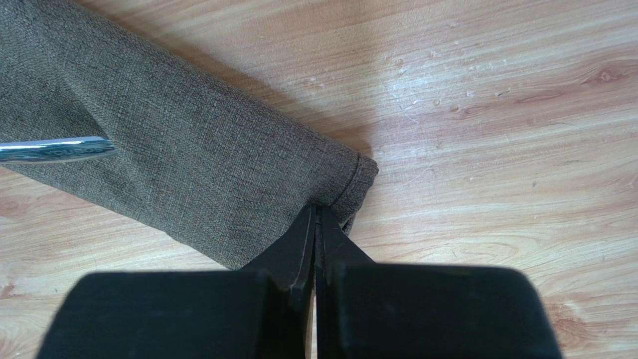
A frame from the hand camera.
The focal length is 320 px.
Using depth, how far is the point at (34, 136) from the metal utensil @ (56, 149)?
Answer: Around 3.1 centimeters.
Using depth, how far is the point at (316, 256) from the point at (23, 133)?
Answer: Around 16.3 centimeters.
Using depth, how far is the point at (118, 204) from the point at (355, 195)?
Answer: Around 11.9 centimeters.
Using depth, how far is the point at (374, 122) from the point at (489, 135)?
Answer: Around 5.3 centimeters.
